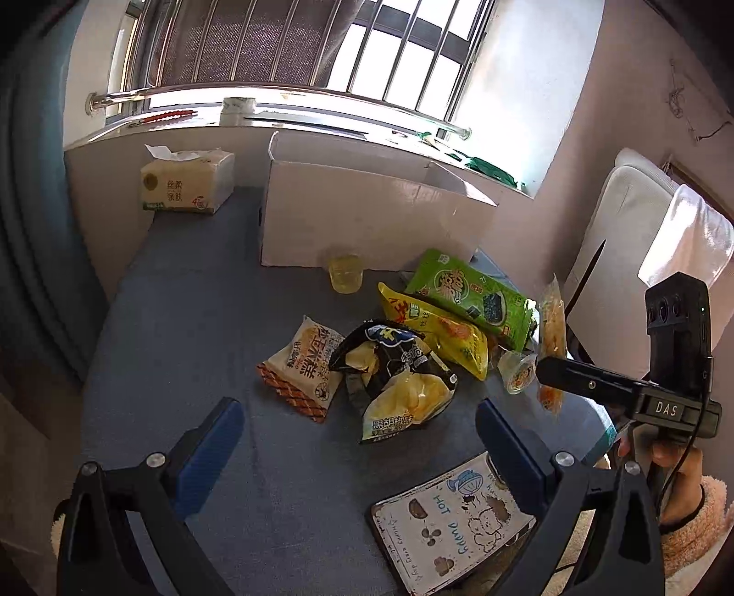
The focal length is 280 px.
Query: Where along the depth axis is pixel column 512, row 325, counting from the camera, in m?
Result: 0.281
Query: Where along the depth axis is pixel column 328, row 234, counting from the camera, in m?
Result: 0.291
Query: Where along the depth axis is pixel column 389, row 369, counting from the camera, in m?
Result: 0.177
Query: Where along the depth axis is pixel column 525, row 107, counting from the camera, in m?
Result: 0.600
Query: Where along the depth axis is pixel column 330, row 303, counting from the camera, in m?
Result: 0.282
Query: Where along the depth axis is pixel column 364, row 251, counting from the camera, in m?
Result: 0.321
